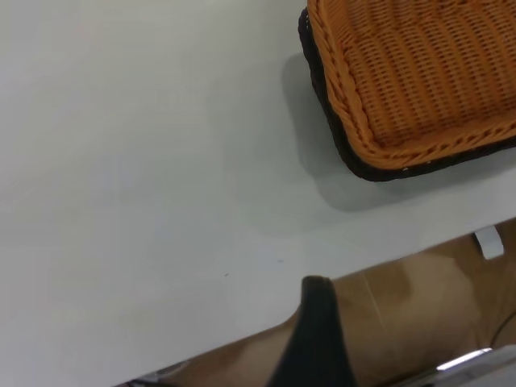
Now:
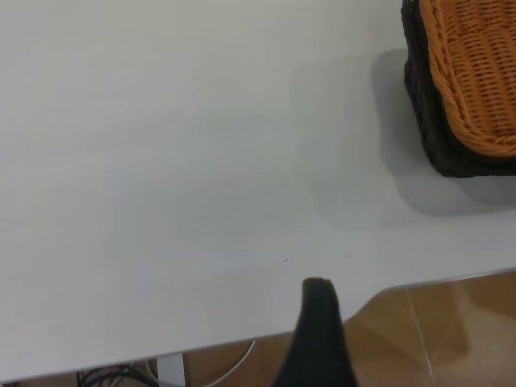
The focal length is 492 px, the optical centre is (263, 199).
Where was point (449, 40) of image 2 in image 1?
[346, 49]
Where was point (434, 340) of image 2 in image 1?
[380, 289]
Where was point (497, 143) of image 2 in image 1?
[392, 157]
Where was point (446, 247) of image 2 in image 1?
[366, 239]
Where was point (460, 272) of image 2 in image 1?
[381, 260]
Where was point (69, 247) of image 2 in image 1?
[17, 297]
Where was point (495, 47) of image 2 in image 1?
[388, 50]
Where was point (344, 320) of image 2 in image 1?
[286, 320]
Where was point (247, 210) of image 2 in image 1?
[184, 233]
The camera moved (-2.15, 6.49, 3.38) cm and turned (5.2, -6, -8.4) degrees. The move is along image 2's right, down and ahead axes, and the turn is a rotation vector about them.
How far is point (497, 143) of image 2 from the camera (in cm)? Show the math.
In image 1: (392, 157)
Lens distortion: small
Corrected for the turn = (392, 157) rotated by (-5.2, 6, 8.4) degrees = (450, 225)
Disparity in y = 225 - 143 = 82 px
Pixels from centre = 225 - 199 = 26 px
Depth = (focal length * move down - pixels from centre * move ahead) / disparity = (492 * 6.49 - 26 * 3.38) / 82 = (3193.08 - 87.88) / 82 = 3105.2 / 82 = 37.9 cm
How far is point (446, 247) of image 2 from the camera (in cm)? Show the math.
In image 1: (366, 239)
Lens distortion: small
Corrected for the turn = (366, 239) rotated by (-5.2, 6, 8.4) degrees = (412, 305)
Disparity in y = 305 - 247 = 58 px
Pixels from centre = 305 - 199 = 106 px
Depth = (focal length * move down - pixels from centre * move ahead) / disparity = (492 * 6.49 - 106 * 3.38) / 58 = (3193.08 - 358.28) / 58 = 2834.8 / 58 = 48.9 cm
